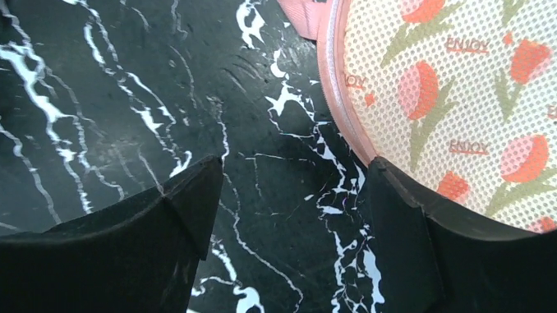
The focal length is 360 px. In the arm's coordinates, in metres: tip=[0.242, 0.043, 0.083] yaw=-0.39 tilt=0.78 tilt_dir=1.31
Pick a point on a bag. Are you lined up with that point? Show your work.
Bag: at (483, 27)
Spot straight below the gripper: (311, 137)
Offset right in the picture ≈ 0.091 m
Offset up in the picture ≈ 0.062 m
Picture right, in the arm's axes = (cos(yaw), sin(yaw)) = (cos(-0.39), sin(-0.39)) = (0.925, -0.380)
Picture up, in the arm's axes = (-sin(yaw), cos(yaw)) = (0.380, 0.925)
Move = offset right × picture right + offset up × picture up = 0.091 × (0.925, -0.380) + 0.062 × (0.380, 0.925) = (0.108, 0.023) m
Goal = tip + move = (0.242, 0.043) + (0.108, 0.023) = (0.350, 0.066) m
Distance to move = √(0.108² + 0.023²) = 0.110 m
Lined up (within 0.02 m)? 0.110 ≥ 0.02, so no
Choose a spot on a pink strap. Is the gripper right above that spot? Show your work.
Pink strap: at (301, 9)
Spot straight below the gripper: (311, 137)
Offset right in the picture ≈ -0.006 m
Offset up in the picture ≈ 0.078 m
Picture right, in the arm's axes = (cos(yaw), sin(yaw)) = (cos(-0.39), sin(-0.39)) = (0.925, -0.380)
Picture up, in the arm's axes = (-sin(yaw), cos(yaw)) = (0.380, 0.925)
Move = offset right × picture right + offset up × picture up = -0.006 × (0.925, -0.380) + 0.078 × (0.380, 0.925) = (0.024, 0.074) m
Goal = tip + move = (0.242, 0.043) + (0.024, 0.074) = (0.266, 0.117) m
Distance to move = √(0.024² + 0.074²) = 0.078 m
Lined up (within 0.02 m)? 0.078 ≥ 0.02, so no
